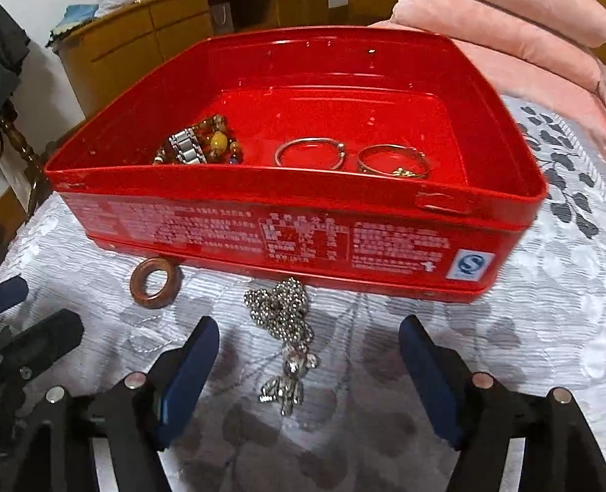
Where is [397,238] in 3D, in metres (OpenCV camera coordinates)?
(0.033, -0.003, 0.103)

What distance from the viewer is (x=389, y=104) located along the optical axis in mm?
245

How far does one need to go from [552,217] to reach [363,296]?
0.478ft

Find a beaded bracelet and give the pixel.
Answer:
(220, 140)

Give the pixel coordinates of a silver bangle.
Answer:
(311, 154)

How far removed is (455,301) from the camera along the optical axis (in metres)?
0.127

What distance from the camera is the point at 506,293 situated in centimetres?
12.6

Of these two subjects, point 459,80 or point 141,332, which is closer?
point 141,332

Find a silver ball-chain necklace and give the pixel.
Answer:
(284, 331)

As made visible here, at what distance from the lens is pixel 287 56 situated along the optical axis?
25.5cm

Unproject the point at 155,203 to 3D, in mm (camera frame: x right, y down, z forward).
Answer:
(-62, -18, 116)

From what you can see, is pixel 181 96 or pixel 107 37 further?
pixel 107 37

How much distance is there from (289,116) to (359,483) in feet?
0.846

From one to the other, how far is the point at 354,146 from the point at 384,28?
0.129 metres

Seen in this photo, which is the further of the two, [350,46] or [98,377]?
[350,46]

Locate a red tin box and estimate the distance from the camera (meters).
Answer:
(308,228), 0.109 meters

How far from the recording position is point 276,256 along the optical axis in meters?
0.127

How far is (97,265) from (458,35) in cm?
88.6

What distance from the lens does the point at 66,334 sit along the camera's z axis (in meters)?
0.094

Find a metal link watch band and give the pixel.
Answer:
[186,145]

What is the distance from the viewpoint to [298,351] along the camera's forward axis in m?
0.121

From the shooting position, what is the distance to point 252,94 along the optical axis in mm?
284

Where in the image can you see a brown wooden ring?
(155, 286)
